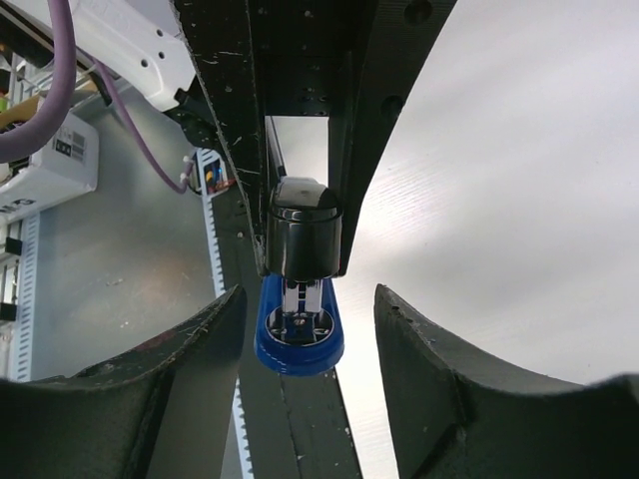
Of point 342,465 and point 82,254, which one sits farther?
point 82,254

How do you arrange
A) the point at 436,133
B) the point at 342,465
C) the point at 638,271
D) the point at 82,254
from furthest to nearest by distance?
the point at 82,254, the point at 436,133, the point at 342,465, the point at 638,271

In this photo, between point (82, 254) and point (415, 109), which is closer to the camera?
point (415, 109)

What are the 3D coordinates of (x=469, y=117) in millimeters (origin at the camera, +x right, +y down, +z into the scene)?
(171, -143, 443)

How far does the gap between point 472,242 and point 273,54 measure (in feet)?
1.04

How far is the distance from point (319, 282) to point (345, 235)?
1.21 inches

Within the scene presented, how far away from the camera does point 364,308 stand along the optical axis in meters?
0.42

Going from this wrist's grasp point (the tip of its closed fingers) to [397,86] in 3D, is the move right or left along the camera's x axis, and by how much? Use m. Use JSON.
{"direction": "right", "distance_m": 0.029}

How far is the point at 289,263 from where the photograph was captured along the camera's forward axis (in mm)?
136

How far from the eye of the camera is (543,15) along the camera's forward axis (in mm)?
446

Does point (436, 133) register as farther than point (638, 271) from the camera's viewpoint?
Yes

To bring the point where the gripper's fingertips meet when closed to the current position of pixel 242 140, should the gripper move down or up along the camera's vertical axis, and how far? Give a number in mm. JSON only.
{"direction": "up", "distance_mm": 56}

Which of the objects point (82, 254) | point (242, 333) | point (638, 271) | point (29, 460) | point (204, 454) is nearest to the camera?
point (29, 460)

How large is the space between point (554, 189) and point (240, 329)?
37.2 centimetres

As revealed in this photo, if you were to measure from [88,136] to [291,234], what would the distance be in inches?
26.88

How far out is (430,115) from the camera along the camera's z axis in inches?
18.24

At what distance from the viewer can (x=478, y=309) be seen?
37.9 cm

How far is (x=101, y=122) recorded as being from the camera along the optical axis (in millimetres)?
709

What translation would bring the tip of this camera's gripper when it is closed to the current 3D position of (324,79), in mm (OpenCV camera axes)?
(6, -87, 10)

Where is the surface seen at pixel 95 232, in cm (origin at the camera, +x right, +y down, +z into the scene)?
(-36.0, -1.7, 62.3)

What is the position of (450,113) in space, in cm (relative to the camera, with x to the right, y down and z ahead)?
(15.3, -15.1, 45.3)

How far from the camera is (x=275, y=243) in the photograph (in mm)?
137

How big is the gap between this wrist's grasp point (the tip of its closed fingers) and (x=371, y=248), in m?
0.30

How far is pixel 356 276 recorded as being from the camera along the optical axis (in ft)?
1.43

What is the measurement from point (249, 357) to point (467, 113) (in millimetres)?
377

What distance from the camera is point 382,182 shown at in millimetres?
460
